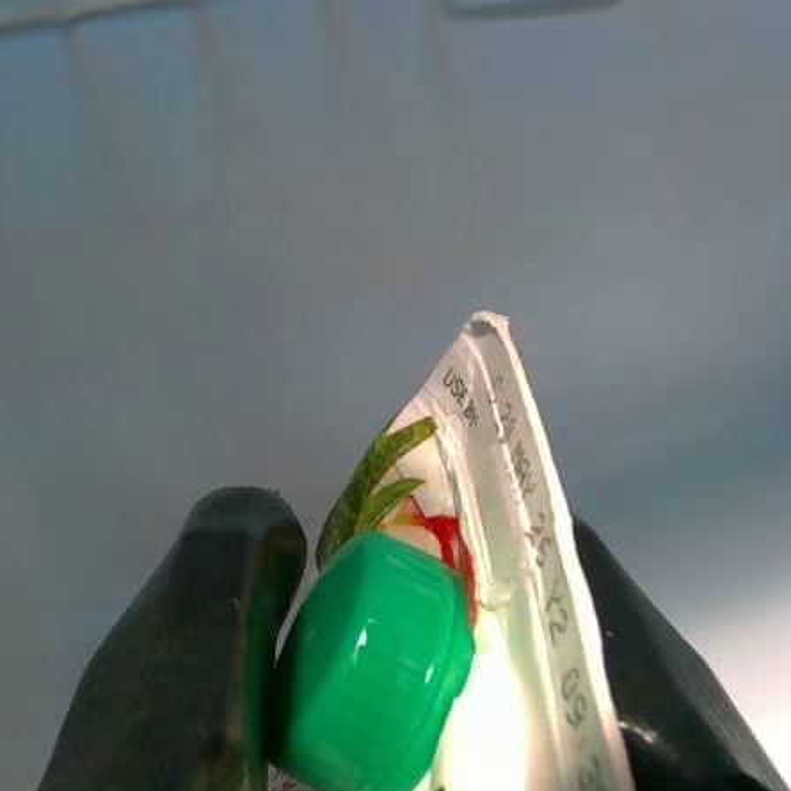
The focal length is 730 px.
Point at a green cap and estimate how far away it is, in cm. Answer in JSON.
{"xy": [372, 671], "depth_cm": 6.5}
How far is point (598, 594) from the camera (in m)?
0.07
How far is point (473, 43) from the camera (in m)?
0.20
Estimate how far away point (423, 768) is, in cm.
6.7
